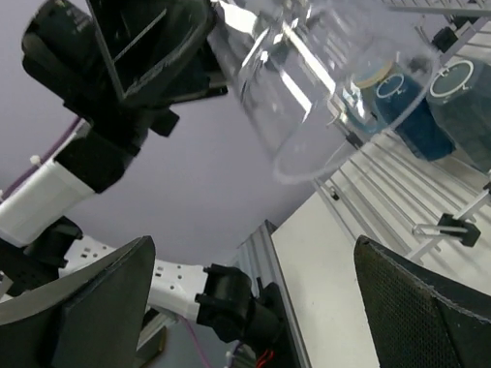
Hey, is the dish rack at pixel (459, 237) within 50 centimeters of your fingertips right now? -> yes
